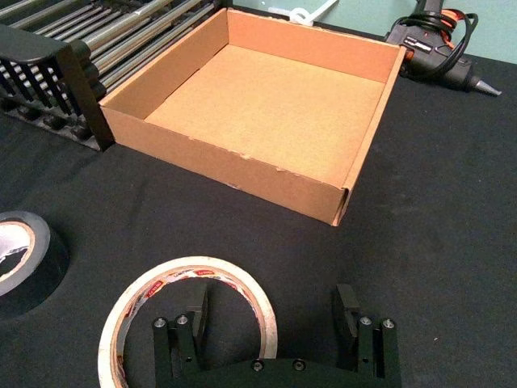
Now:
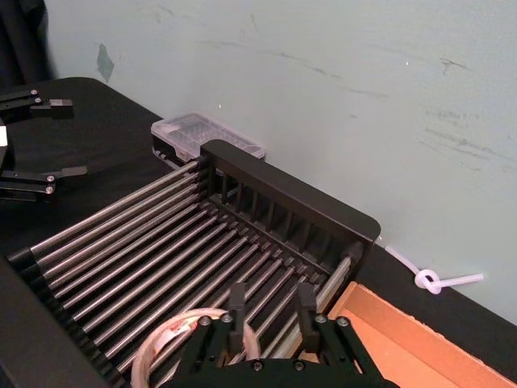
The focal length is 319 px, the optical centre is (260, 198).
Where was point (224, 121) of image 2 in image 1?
out of view
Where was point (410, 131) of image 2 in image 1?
out of view
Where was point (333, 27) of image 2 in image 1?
out of view
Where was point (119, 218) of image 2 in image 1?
out of view
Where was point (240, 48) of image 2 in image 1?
out of view
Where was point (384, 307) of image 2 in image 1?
[250, 20]
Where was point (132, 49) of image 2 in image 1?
out of view
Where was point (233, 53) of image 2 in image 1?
out of view
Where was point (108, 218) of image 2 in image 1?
out of view
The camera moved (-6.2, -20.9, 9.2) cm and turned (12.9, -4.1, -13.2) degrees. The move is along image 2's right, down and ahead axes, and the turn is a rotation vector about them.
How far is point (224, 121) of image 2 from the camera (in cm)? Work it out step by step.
Same point in image 1: out of view, so can't triangulate
Depth ≈ 49.6 cm
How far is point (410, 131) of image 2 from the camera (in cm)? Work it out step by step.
Same point in image 1: out of view, so can't triangulate
Depth ≈ 31.4 cm
